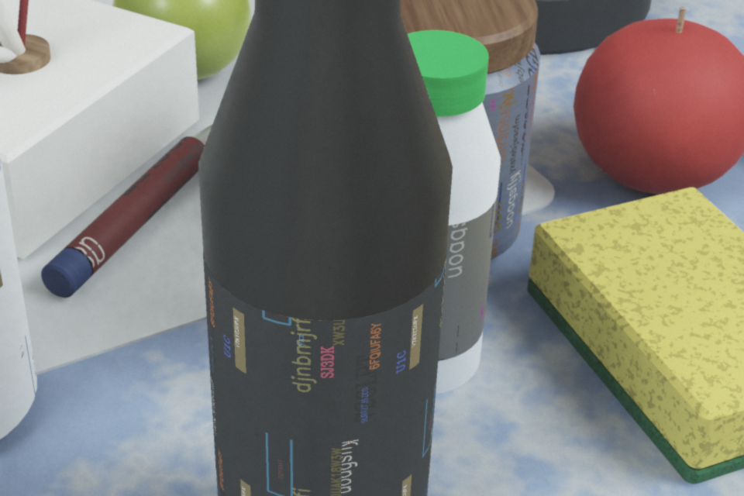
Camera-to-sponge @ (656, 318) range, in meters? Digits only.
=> 0.44
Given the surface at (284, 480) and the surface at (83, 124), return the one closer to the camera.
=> surface at (284, 480)
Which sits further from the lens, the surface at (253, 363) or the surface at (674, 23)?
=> surface at (674, 23)
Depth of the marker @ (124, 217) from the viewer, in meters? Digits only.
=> 0.51
